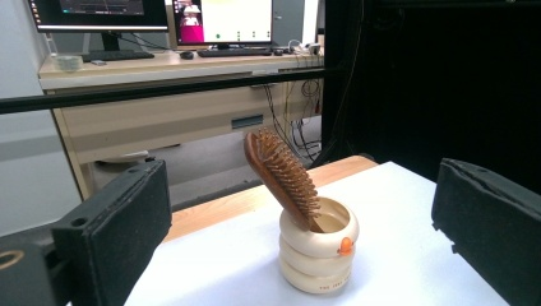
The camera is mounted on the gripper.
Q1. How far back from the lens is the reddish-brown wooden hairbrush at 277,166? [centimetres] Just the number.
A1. 29.2

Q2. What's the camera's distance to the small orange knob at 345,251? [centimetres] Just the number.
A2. 32.6

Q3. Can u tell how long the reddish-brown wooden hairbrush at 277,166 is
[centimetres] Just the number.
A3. 12.2

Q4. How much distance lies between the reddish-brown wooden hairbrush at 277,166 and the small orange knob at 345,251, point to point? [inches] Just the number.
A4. 5.3

